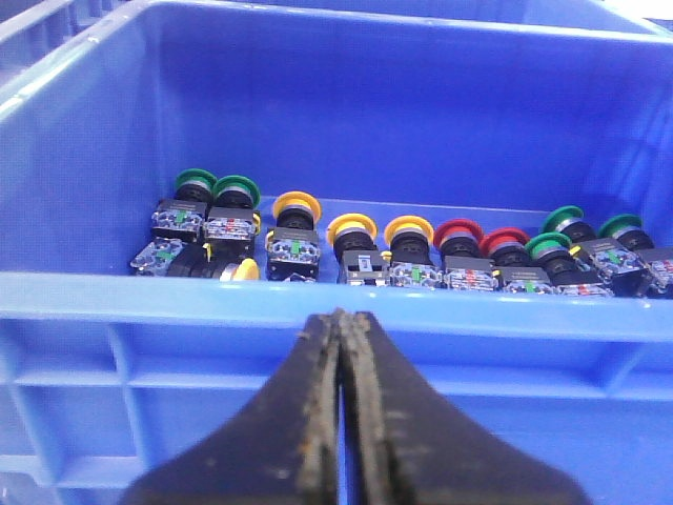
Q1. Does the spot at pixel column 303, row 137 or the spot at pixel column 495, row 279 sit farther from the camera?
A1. In this photo, of the spot at pixel column 303, row 137 and the spot at pixel column 495, row 279, the more distant one is the spot at pixel column 303, row 137.

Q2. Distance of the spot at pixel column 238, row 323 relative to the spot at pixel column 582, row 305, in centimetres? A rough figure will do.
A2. The distance from the spot at pixel column 582, row 305 to the spot at pixel column 238, row 323 is 9cm.

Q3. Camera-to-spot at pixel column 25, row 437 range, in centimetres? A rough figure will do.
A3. The range from the camera to the spot at pixel column 25, row 437 is 15cm.

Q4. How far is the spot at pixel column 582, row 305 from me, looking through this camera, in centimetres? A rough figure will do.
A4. The spot at pixel column 582, row 305 is at a depth of 14cm.

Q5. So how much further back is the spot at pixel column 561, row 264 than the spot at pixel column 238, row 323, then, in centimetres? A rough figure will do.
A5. From the viewpoint, the spot at pixel column 561, row 264 is farther than the spot at pixel column 238, row 323 by approximately 25cm.

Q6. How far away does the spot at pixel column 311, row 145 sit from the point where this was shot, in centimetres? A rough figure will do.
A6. Measured from the camera, the spot at pixel column 311, row 145 is 44cm away.

